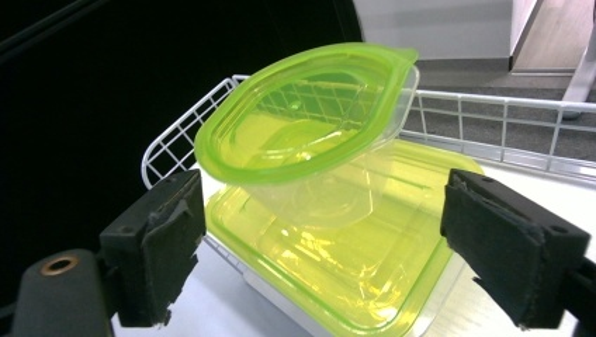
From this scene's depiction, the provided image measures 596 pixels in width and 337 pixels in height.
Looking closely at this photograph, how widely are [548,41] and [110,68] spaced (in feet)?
6.424

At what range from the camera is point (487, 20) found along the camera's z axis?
4.517 ft

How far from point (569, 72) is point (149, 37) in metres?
1.733

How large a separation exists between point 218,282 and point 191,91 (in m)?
0.961

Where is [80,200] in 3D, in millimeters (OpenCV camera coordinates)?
(-767, 114, 1074)

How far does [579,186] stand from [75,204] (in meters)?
1.303

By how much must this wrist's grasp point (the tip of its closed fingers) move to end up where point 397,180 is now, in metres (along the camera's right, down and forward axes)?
(0.049, 0.001, 0.066)

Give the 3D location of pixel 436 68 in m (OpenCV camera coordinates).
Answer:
(0.776, -0.559, 1.698)

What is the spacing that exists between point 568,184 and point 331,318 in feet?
0.534

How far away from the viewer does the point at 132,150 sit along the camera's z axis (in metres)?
1.151

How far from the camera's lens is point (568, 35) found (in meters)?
1.481

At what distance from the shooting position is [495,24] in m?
1.370

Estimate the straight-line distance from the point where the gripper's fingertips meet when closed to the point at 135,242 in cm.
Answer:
6.5

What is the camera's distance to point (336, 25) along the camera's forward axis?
51.21 inches

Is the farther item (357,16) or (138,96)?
(357,16)

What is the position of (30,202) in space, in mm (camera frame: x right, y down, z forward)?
(-859, 112, 975)

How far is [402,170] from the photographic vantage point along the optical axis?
0.590 feet

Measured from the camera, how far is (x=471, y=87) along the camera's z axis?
150.4 cm

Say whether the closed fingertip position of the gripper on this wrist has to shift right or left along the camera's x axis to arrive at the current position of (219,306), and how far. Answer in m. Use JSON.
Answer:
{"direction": "left", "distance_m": 0.123}

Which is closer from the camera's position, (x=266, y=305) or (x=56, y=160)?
(x=266, y=305)

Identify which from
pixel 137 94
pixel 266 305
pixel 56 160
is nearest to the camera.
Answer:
pixel 266 305

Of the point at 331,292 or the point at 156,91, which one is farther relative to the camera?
the point at 156,91

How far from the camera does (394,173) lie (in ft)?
0.597

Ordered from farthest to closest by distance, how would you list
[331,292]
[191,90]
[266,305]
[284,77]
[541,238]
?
1. [191,90]
2. [266,305]
3. [284,77]
4. [331,292]
5. [541,238]

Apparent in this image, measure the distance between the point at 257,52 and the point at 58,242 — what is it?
1077mm

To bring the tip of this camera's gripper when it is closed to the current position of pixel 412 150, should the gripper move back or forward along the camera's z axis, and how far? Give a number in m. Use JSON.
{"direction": "forward", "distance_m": 0.068}

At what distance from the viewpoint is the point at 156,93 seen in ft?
3.762
